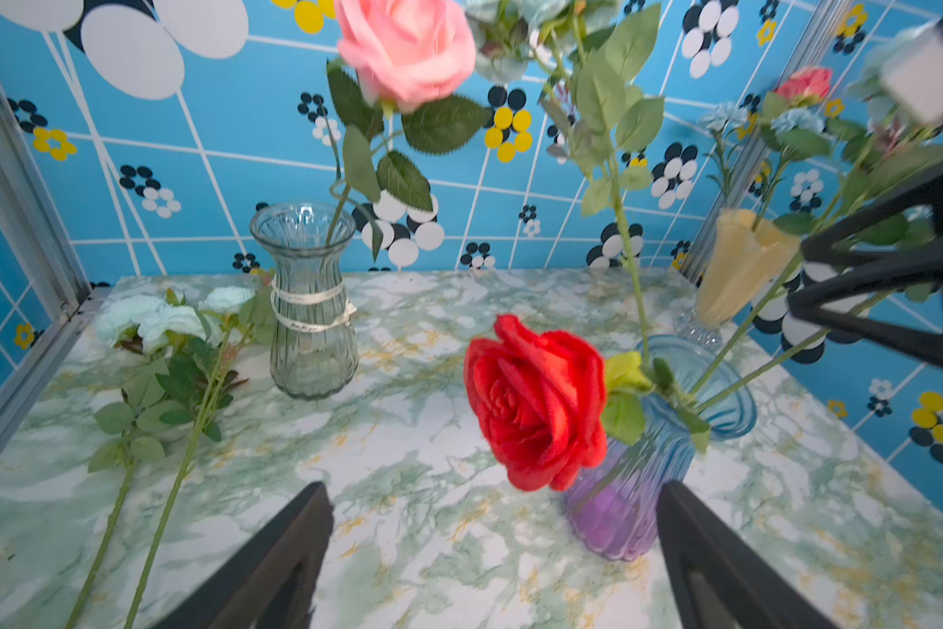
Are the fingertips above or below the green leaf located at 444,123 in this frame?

Below.

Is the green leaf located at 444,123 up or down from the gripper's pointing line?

Up.

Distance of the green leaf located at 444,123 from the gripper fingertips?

About 21.0 cm.

